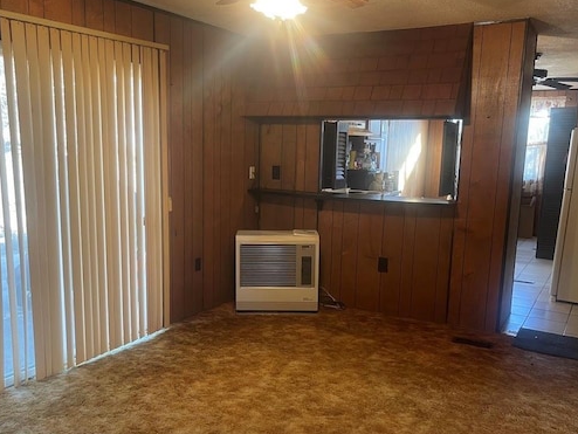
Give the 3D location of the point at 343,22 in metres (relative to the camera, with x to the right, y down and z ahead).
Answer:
(0.41, -1.46, 4.08)

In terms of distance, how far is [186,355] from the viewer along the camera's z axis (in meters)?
3.54

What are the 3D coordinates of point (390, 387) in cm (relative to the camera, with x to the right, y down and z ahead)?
(60, 101, 315)

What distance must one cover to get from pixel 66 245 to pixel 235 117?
2.06 meters

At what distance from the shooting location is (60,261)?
312 cm

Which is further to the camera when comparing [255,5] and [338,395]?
[338,395]

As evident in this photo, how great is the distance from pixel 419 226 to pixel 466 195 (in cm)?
46

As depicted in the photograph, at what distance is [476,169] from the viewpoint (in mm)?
4099

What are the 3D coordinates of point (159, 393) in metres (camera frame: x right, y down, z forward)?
(-0.74, 1.01, 2.99)

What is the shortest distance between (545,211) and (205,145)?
469 cm

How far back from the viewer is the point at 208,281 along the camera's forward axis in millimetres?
4537

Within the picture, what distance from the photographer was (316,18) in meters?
3.93

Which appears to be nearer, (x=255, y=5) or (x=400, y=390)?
(x=255, y=5)

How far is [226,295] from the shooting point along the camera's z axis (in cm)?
479

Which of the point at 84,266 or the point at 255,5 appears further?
the point at 84,266

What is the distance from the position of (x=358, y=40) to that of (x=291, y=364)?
269cm

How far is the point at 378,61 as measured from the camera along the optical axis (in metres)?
4.43

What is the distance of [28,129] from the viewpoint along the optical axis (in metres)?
2.88

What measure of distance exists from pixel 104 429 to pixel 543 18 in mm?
3837

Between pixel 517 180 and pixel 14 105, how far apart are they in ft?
11.7

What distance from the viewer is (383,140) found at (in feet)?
18.0

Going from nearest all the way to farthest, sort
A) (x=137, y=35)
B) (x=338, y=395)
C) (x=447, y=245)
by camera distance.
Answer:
(x=338, y=395), (x=137, y=35), (x=447, y=245)

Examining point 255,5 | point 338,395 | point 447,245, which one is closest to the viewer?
point 255,5
